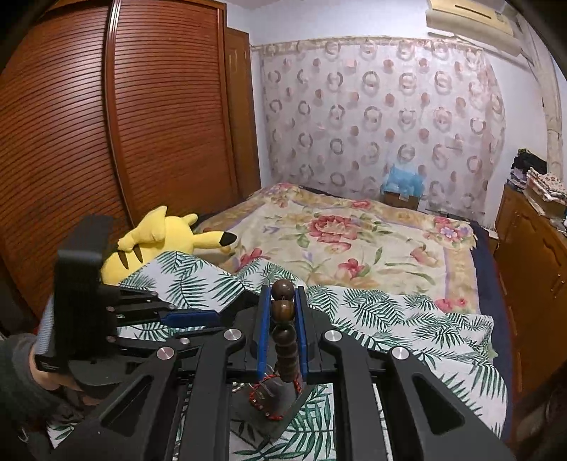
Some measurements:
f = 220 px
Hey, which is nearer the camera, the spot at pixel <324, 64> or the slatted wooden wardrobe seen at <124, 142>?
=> slatted wooden wardrobe seen at <124, 142>
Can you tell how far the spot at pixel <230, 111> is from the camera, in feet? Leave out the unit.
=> 3.7
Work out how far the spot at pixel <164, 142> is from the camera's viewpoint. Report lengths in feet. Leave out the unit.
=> 2.8
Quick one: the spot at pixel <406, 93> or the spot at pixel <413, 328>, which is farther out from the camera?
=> spot at pixel <406, 93>
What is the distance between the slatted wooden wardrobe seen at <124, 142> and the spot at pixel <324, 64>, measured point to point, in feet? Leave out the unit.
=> 5.7
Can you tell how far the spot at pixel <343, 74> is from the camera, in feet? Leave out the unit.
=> 4.7
